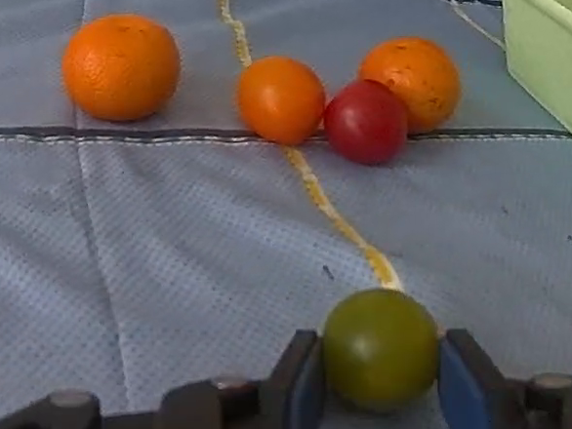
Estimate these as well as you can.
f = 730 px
Question: To push the large orange at 121,61 toward the green fruit at 382,338, which side of the large orange at 121,61 does my hand go on, right or left, from the camera's view?
Answer: left

Question: If the frame were rotated by one half-turn, where would the red fruit at 365,119 sit relative to the large orange at 121,61, right or left?
Answer: left

Question: The green fruit at 382,338 would fall on which page of a book spread, right or left, if the image is printed as-is?
Answer: right

